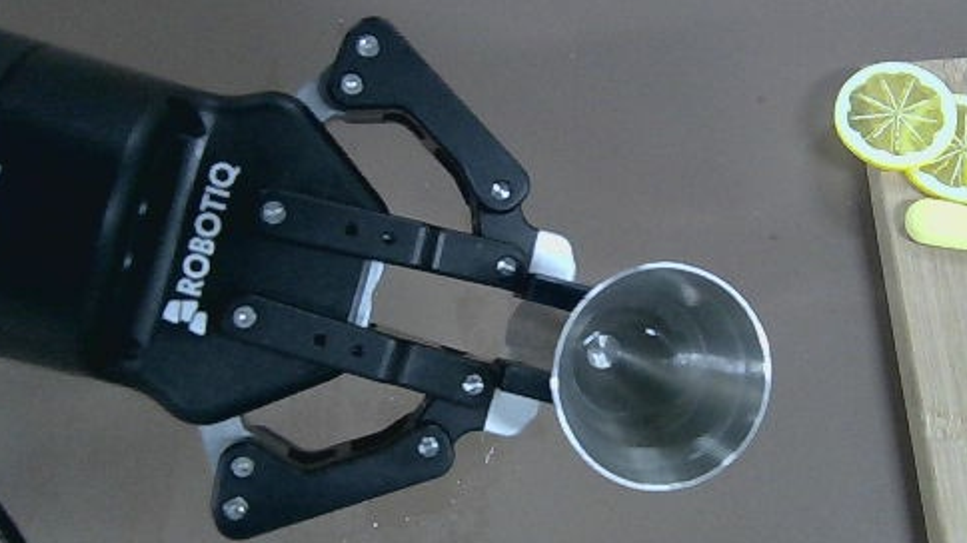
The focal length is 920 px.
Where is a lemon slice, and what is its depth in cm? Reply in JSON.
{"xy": [894, 108], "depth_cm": 45.7}
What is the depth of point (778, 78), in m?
0.486
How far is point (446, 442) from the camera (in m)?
0.230
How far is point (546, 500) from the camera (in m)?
0.433
